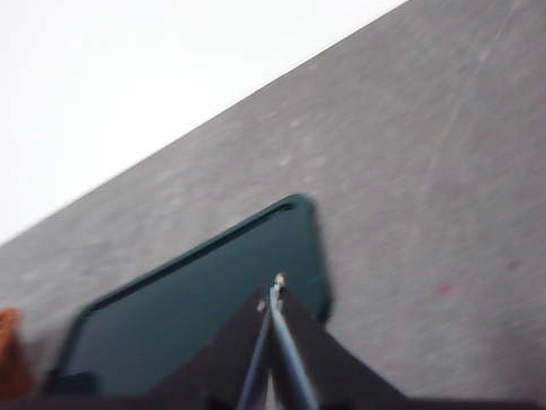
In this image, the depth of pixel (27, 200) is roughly 0.834 m.
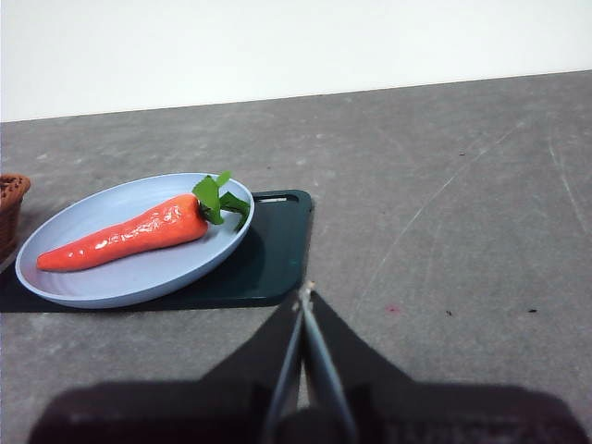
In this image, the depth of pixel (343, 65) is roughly 0.691 m.
